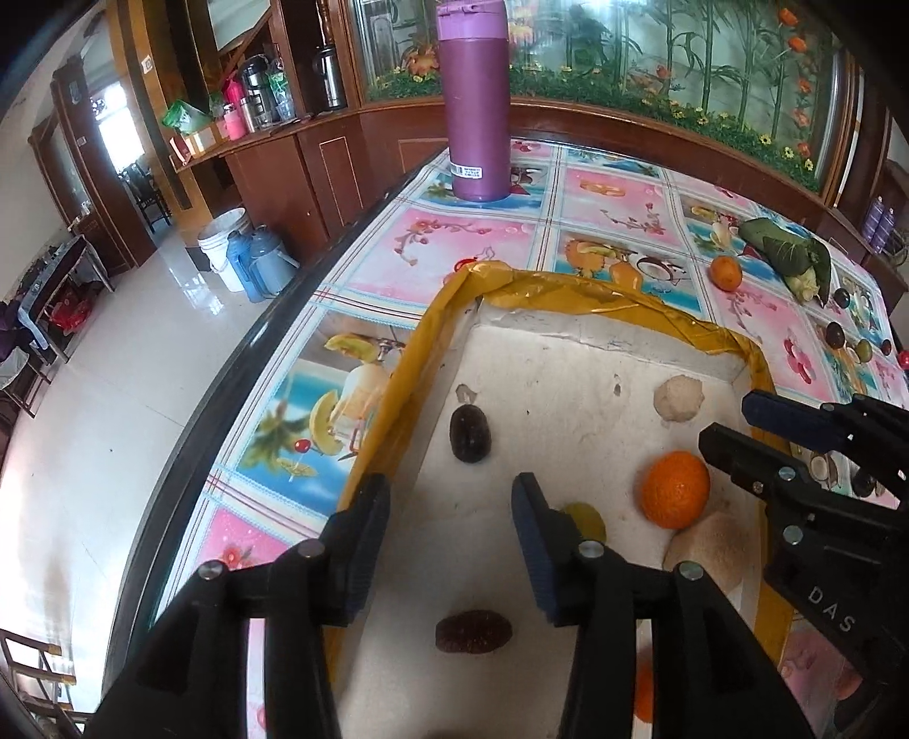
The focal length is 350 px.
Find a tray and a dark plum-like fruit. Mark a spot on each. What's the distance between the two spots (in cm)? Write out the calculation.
Tray: pixel (596, 295), depth: about 16.6 cm
Dark plum-like fruit: pixel (470, 437), depth: about 15.0 cm
Gap in the image plane: about 9.7 cm
Depth gap = 16.6 - 15.0 = 1.6 cm
Distance = sqrt(gap in the image plane^2 + depth gap^2) = sqrt(9.7^2 + 1.6^2) = 9.8 cm
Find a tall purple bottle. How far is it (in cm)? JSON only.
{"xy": [476, 107], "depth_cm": 23.4}
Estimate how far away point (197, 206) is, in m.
1.320
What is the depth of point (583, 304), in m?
0.171
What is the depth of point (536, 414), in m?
0.171
